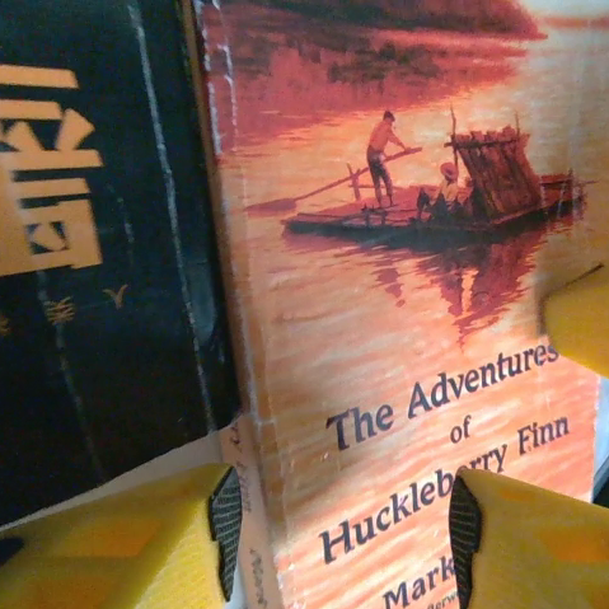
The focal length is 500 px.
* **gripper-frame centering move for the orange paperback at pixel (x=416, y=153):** right 14 millimetres, then up 56 millimetres
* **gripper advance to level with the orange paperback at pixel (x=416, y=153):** 36 millimetres
